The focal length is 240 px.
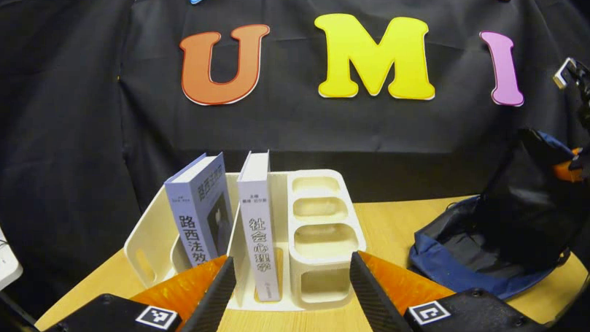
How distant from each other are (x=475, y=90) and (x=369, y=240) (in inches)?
22.94

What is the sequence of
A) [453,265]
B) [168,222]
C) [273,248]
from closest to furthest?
1. [273,248]
2. [453,265]
3. [168,222]

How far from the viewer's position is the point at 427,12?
465mm

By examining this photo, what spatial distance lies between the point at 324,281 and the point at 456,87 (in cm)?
65.9

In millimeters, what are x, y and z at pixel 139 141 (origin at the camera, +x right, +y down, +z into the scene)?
(-556, -96, 689)

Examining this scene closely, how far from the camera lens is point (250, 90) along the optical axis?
0.64 meters

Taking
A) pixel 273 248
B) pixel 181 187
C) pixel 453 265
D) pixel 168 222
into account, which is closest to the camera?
pixel 181 187

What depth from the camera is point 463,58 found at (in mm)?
482

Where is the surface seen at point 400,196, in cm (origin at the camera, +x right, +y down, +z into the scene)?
(32.8, 10.9, 65.8)

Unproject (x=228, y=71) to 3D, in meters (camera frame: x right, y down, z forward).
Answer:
(-0.201, -0.328, 0.629)

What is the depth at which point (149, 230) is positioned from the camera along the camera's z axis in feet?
1.03

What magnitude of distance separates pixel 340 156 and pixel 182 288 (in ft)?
1.90

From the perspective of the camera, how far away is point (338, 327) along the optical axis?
243mm

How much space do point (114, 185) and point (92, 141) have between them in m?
0.20

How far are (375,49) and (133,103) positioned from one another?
0.81 meters

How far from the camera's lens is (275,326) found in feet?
0.82

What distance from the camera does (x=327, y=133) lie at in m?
0.63

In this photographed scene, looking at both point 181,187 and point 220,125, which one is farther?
point 220,125

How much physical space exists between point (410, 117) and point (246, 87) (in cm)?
48.8

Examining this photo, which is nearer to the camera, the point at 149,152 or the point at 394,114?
the point at 394,114

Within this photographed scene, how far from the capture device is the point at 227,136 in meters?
0.67

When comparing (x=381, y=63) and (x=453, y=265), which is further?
(x=381, y=63)

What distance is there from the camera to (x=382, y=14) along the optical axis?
0.51 meters
